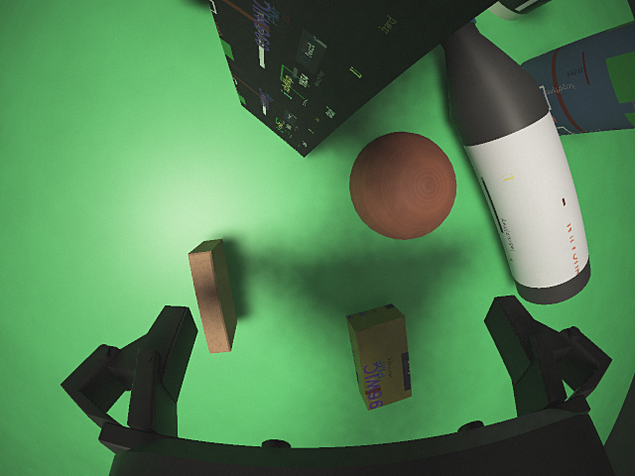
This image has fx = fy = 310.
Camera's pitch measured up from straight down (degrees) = 12
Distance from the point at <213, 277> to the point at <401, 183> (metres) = 0.10
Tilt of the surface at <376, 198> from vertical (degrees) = 39
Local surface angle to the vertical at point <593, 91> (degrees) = 0
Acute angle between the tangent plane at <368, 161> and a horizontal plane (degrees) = 66
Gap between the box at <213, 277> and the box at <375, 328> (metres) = 0.07
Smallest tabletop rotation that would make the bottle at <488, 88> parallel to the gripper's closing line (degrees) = 61
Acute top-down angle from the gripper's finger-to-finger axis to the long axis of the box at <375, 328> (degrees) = 80
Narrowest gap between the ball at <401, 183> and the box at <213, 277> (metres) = 0.07
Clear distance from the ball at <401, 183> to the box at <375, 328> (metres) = 0.05
